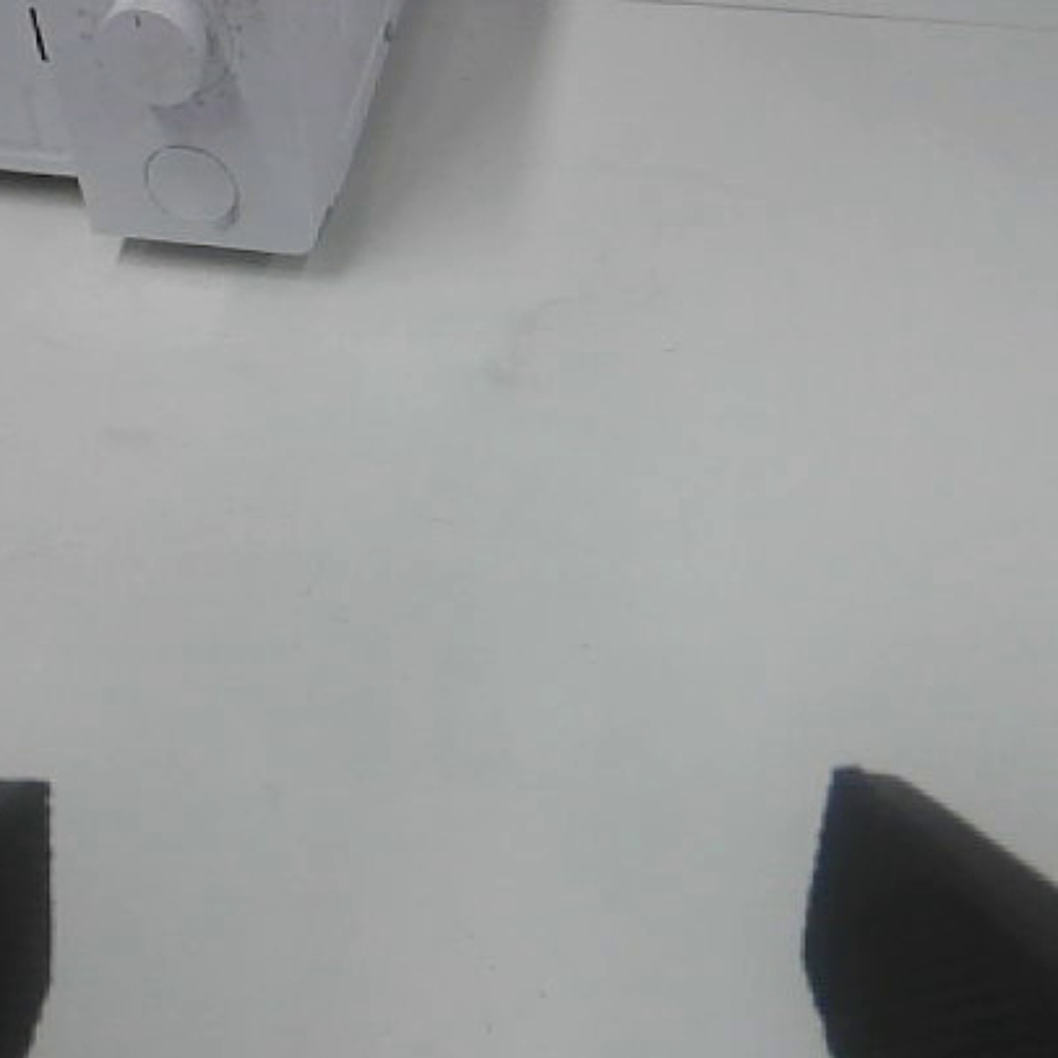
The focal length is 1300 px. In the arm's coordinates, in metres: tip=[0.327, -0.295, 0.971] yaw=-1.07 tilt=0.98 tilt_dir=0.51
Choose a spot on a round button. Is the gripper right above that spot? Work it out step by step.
Round button: at (157, 35)
Spot straight below the gripper: below the image
Gap right in the image ≈ -0.087 m
Gap up in the image ≈ 0.343 m
Image right, in the arm's axes = (cos(yaw), sin(yaw)) = (cos(-1.07), sin(-1.07)) = (0.480, -0.877)
Image up, in the arm's axes = (-sin(yaw), cos(yaw)) = (0.877, 0.480)
Move = gap right × image right + gap up × image up = -0.087 × (0.480, -0.877) + 0.343 × (0.877, 0.480) = (0.259, 0.241) m
Goal = tip + move = (0.327, -0.295) + (0.259, 0.241) = (0.586, -0.054) m
Distance to move = √(0.259² + 0.241²) = 0.354 m
Lined up (within 0.02 m)? 0.354 ≥ 0.02, so no
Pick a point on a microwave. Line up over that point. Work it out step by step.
Microwave: at (199, 87)
Spot straight below the gripper: below the image
Gap right in the image ≈ -0.075 m
Gap up in the image ≈ 0.341 m
Image right, in the arm's axes = (cos(yaw), sin(yaw)) = (cos(-1.07), sin(-1.07)) = (0.480, -0.877)
Image up, in the arm's axes = (-sin(yaw), cos(yaw)) = (0.877, 0.480)
Move = gap right × image right + gap up × image up = -0.075 × (0.480, -0.877) + 0.341 × (0.877, 0.480) = (0.263, 0.229) m
Goal = tip + move = (0.327, -0.295) + (0.263, 0.229) = (0.590, -0.066) m
Distance to move = √(0.263² + 0.229²) = 0.349 m
Lined up to begin with (within 0.02 m)? 0.349 ≥ 0.02, so no
